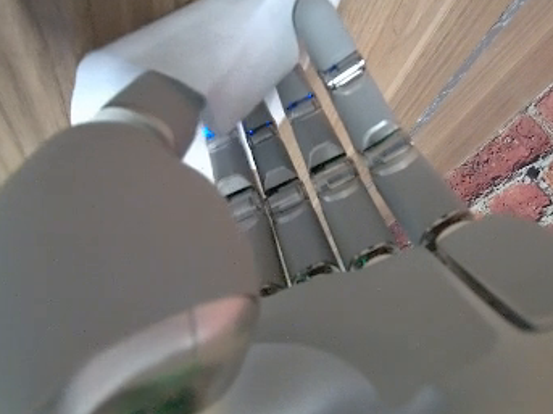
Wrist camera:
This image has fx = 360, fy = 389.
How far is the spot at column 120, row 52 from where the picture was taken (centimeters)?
about 11.4 centimetres
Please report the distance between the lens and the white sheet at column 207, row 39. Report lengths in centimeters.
about 11.7 centimetres
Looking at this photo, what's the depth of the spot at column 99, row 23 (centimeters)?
about 11.2 centimetres
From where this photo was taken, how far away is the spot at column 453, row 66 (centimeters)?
about 27.7 centimetres
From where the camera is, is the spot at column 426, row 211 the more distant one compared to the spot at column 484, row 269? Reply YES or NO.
YES
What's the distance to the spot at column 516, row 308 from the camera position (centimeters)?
about 5.8 centimetres
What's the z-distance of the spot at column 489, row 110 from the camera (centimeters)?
about 43.0 centimetres
